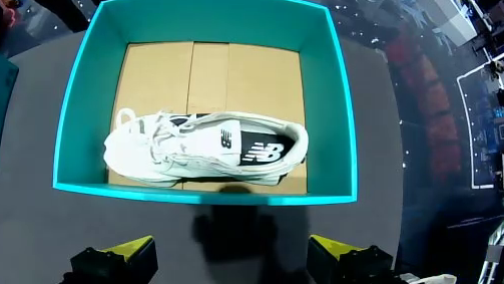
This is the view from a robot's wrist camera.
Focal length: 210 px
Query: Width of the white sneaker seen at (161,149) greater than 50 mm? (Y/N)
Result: Y
